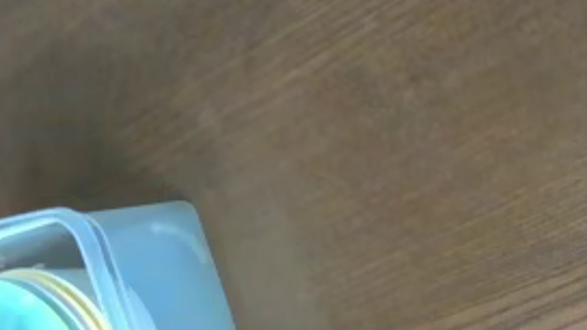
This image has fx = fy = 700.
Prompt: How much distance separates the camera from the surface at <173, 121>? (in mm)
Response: 424 mm

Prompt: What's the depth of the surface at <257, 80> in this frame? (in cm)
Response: 39.5 cm

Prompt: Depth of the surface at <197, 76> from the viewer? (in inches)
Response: 16.3 in

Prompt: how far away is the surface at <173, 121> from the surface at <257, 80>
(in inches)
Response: 2.4 in

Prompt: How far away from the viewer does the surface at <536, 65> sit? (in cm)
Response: 32.3 cm

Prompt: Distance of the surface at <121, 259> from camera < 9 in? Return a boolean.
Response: False

